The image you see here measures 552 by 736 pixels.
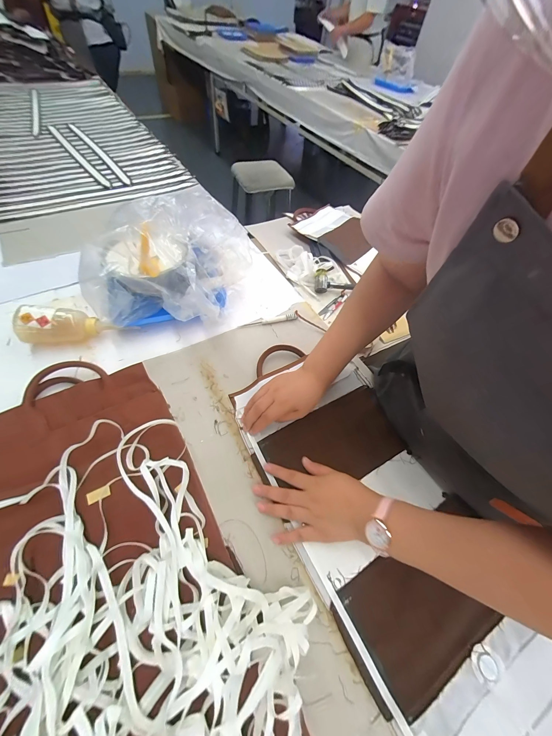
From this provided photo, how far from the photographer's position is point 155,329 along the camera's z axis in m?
0.528

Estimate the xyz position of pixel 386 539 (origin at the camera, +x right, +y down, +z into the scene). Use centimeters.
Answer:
(12.3, 18.9, 29.5)

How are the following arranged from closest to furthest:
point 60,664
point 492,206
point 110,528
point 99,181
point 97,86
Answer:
1. point 492,206
2. point 60,664
3. point 110,528
4. point 99,181
5. point 97,86

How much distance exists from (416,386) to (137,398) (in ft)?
1.427

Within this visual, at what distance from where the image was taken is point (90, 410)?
16.28 inches

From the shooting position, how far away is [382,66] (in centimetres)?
183.5

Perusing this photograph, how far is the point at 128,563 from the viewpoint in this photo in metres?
0.306

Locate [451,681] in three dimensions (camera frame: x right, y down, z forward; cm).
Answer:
(19.3, 34.5, 29.4)

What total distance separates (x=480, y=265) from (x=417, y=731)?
1.476ft

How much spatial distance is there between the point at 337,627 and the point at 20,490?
0.439 meters

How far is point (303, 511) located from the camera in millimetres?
359

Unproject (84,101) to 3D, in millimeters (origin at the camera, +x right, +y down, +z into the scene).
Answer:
(-894, -1244, 1248)

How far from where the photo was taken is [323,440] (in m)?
0.432

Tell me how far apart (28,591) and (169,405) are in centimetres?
25.5

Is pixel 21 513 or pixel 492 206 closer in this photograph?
pixel 492 206

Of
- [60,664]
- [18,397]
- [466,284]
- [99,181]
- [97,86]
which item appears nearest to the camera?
[466,284]

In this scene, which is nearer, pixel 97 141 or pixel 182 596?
pixel 182 596

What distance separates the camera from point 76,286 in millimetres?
568

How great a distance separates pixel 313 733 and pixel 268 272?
719 mm

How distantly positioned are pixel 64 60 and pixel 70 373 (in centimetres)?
204.3

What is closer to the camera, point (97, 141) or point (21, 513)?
point (21, 513)

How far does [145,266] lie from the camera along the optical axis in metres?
0.457

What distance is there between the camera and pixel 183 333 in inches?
20.88
